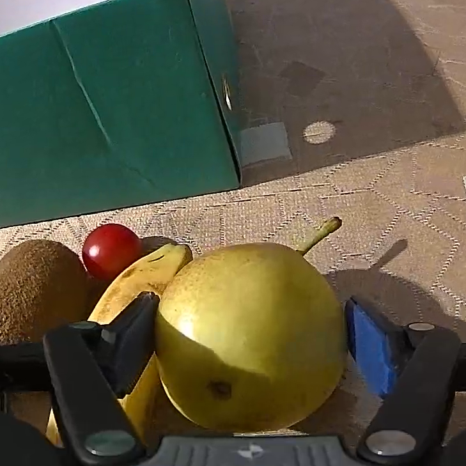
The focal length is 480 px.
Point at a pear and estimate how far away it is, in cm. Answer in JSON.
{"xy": [251, 343], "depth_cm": 11.1}
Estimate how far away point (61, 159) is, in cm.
21.6
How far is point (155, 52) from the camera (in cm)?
18.0
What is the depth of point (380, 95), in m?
0.27
